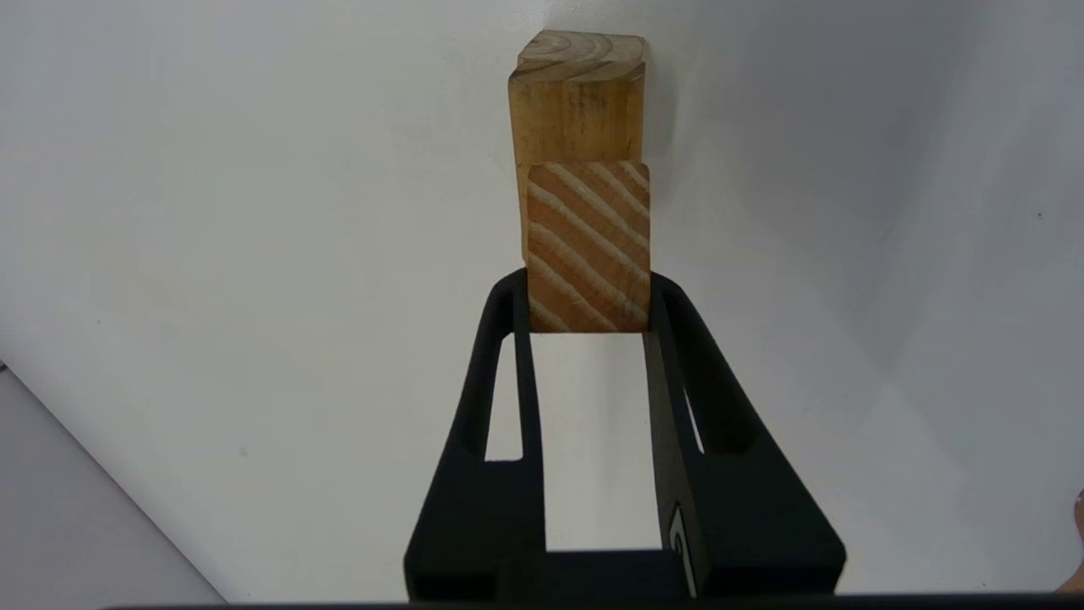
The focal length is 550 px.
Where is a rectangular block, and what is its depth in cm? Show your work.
Pixel: (588, 245)
Edge pixels: (585, 162), (587, 332)
Span in the image = √((587 − 585)² + (332 − 162)²) = 170 px
Actual span ≈ 3.3 cm
Depth = focal length × actual span / span in the image = 550 × 3.3 / 170 = 10.7 cm
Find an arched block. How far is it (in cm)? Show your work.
Pixel: (578, 107)
Edge pixels: (511, 128), (642, 136)
Span in the image = √((642 − 511)² + (136 − 128)²) = 131 px
Actual span ≈ 2.5 cm
Depth = focal length × actual span / span in the image = 550 × 2.5 / 131 = 10.5 cm
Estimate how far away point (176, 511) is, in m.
0.44
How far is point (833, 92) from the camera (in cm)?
14.1
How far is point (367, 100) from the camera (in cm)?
17.4
